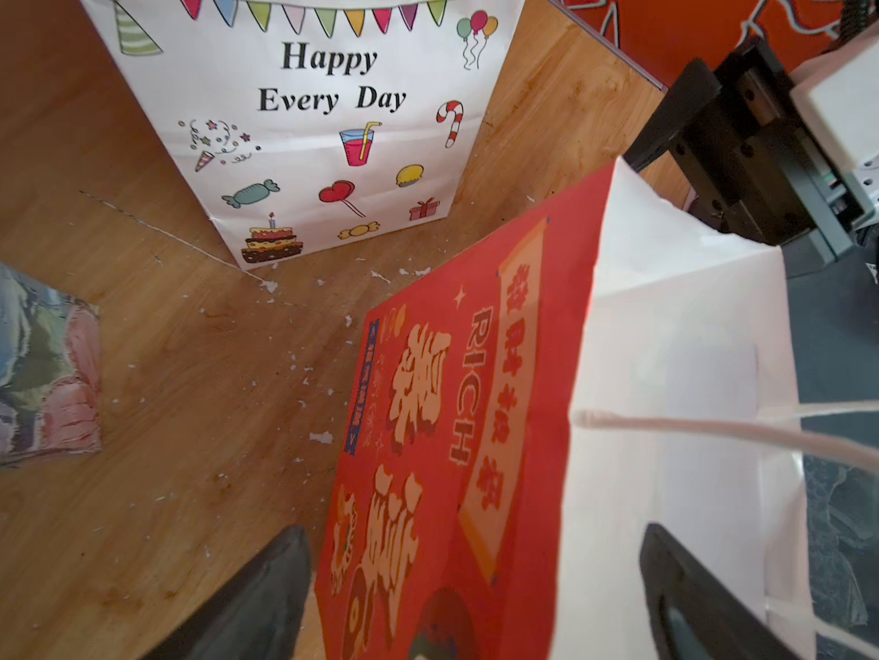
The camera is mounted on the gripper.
To center the party bag @ [314, 111] on the tool axis, the gripper moves 100mm to the left and 94mm up.
The paper bag @ [419, 580] is located 52mm from the end effector's fingertips.
The range from the camera to the party bag @ [314, 111] is 239mm.
